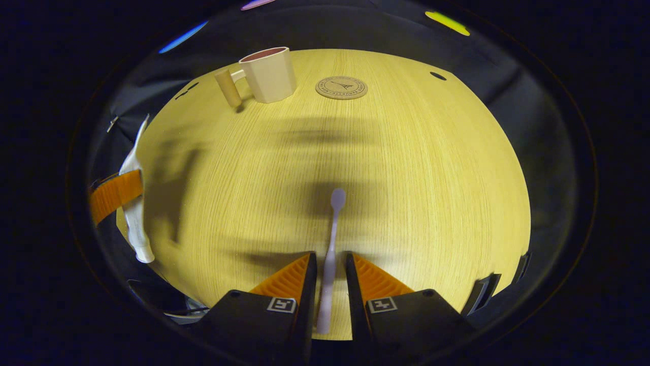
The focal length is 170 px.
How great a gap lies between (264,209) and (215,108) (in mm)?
286

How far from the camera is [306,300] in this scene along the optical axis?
7.4 cm

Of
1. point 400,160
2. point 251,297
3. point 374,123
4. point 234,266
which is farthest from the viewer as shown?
point 374,123

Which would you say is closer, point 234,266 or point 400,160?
point 234,266

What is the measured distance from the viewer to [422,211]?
6.11 inches

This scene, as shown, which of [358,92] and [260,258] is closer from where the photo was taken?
[260,258]

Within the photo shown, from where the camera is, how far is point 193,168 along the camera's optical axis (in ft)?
0.630

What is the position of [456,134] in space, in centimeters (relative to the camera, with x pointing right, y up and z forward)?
(21.6, 9.9, 19.5)

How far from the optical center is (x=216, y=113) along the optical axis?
0.239 m

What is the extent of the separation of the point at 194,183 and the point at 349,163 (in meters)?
0.220

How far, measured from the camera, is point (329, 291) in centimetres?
12.4

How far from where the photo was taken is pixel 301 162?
0.600 feet

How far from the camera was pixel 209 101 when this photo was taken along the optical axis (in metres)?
0.254

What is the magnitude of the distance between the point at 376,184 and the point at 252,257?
0.158m

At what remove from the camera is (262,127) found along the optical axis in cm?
20.9

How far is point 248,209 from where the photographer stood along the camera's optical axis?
164mm

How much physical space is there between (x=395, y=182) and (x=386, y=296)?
0.431 ft

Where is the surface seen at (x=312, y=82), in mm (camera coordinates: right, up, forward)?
(-27, 222, 247)

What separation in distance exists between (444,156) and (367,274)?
7.67 inches

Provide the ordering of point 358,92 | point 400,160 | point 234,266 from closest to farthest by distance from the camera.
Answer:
point 234,266 → point 400,160 → point 358,92

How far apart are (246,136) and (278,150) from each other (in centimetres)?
6.5

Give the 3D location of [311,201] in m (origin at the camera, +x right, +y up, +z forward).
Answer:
(-0.016, -0.016, 0.165)

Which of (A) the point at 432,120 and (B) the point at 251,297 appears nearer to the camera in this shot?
(B) the point at 251,297
